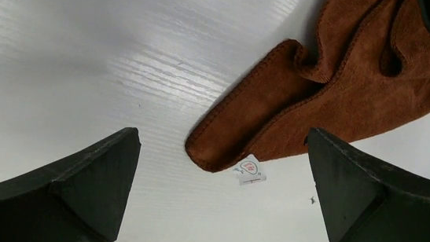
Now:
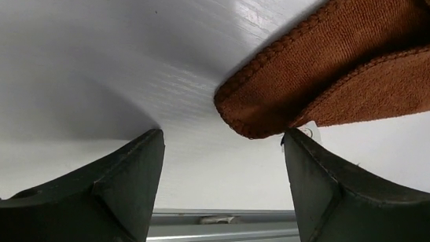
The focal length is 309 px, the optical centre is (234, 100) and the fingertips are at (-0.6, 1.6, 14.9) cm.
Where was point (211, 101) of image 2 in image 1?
[182, 149]
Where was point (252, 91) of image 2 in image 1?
[208, 139]
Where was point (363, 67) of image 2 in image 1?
[277, 116]
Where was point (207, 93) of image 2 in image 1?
[178, 144]
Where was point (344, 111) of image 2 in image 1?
[276, 148]
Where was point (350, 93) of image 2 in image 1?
[276, 134]
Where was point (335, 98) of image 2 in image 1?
[266, 139]
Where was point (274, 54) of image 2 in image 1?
[218, 113]
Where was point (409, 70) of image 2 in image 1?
[312, 115]
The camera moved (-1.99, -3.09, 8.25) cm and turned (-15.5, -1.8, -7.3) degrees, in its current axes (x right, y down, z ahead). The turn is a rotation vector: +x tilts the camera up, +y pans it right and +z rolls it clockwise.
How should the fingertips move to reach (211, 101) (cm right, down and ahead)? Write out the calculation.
Match in image 1: (182, 149)
Lens distortion: small
Without the rotation = (182, 149) rotated by (15.5, 1.8, 7.3) degrees = (192, 59)
Parallax in y = 59 - 101 = -42 px
Pixels from centre = 59 - 100 = -41 px
Depth = (focal length * move down - pixels from centre * move ahead) / parallax = (309 * (-3.09) - (-41) * 8.25) / (-42) = (-954.81 - (-338.25)) / (-42) = -616.56 / (-42) = 14.7 cm
Right of the camera = (x - centre x) * depth / focal length = (211 - 234) * 14.7 / 309 = -1.1 cm
Down from the camera = (y - centre y) * depth / focal length = (101 - 100) * 14.7 / 309 = 0.0 cm
Offset = (right, down, depth) - fingertips = (-1.1, 0.0, 14.7) - (-0.6, 1.6, 14.9) = (-0.5, -1.6, -0.2) cm
Would closing now pinch that exact spot? maybe
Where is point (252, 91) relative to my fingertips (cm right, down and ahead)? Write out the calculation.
Match in image 1: (208, 139)
Lens distortion: small
Without the rotation = (208, 139) rotated by (15.5, 1.8, 7.3) degrees = (218, 52)
Parallax in y = 52 - 91 = -39 px
Pixels from centre = 52 - 100 = -48 px
Depth = (focal length * move down - pixels from centre * move ahead) / parallax = (309 * (-3.09) - (-48) * 8.25) / (-39) = (-954.81 - (-396)) / (-39) = -558.81 / (-39) = 14.3 cm
Right of the camera = (x - centre x) * depth / focal length = (252 - 234) * 14.3 / 309 = 0.8 cm
Down from the camera = (y - centre y) * depth / focal length = (91 - 100) * 14.3 / 309 = -0.4 cm
Offset = (right, down, depth) - fingertips = (0.8, -0.4, 14.3) - (-0.6, 1.6, 14.9) = (1.4, -2.0, -0.6) cm
Would closing now pinch that exact spot? maybe
